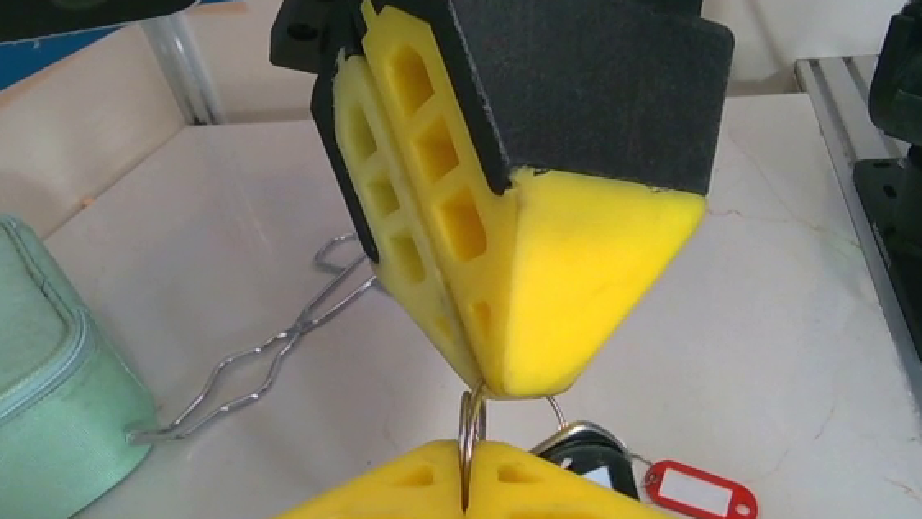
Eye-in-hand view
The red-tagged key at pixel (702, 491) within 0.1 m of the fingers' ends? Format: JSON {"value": false}
